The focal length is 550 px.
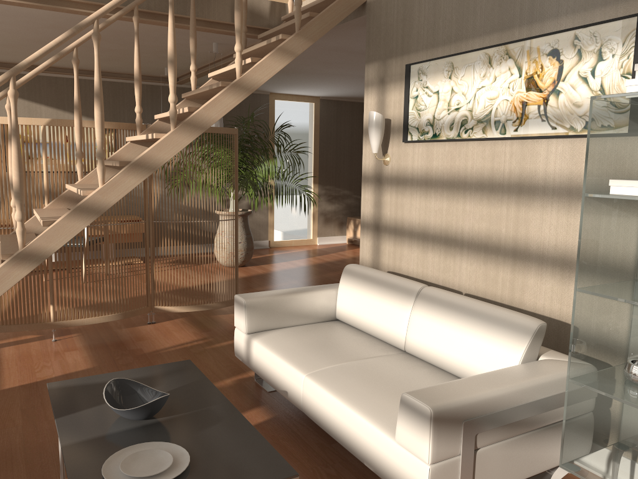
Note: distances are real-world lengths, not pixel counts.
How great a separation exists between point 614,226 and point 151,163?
8.07 ft

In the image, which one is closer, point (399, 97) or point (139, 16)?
point (399, 97)

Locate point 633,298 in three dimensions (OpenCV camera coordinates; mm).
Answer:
(993, 186, 1742)

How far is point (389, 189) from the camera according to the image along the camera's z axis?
12.3 feet

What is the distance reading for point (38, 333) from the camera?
4.33m

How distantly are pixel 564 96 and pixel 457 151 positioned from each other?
2.42ft

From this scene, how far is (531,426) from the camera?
6.86ft

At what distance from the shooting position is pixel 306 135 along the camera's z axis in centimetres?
888

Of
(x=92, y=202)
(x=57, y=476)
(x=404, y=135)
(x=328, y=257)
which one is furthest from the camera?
(x=328, y=257)

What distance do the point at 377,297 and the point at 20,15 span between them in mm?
3655

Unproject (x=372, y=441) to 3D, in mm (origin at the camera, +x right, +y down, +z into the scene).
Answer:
(206, 772, 2116)

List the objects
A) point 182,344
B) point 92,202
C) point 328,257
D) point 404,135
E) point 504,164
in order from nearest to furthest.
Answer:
point 504,164
point 92,202
point 404,135
point 182,344
point 328,257

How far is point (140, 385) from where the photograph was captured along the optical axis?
95.8 inches

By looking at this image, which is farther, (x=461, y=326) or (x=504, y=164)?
(x=504, y=164)

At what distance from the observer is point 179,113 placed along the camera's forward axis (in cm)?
358

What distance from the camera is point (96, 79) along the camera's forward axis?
308 centimetres

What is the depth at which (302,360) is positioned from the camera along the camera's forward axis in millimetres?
2757

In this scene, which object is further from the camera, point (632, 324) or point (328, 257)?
point (328, 257)

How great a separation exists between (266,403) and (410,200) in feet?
5.06

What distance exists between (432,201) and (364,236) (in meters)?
0.78

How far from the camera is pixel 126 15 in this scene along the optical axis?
4.13 m

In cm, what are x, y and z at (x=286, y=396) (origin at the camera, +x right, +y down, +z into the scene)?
(-16, 79, 277)

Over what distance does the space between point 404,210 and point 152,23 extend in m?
2.43
